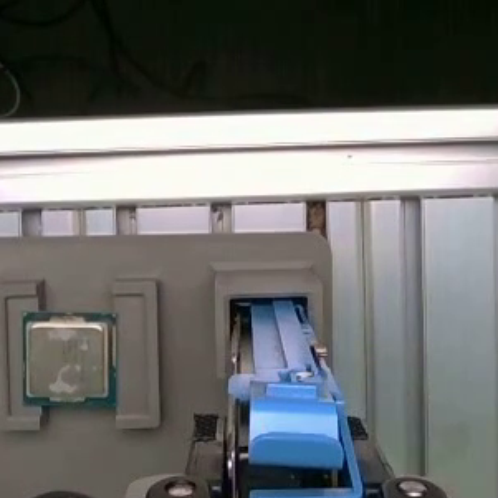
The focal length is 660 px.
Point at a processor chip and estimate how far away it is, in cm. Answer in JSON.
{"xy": [70, 368], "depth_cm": 25.6}
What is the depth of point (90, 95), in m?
1.104
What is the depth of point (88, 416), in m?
0.268
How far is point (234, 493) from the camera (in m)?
0.126
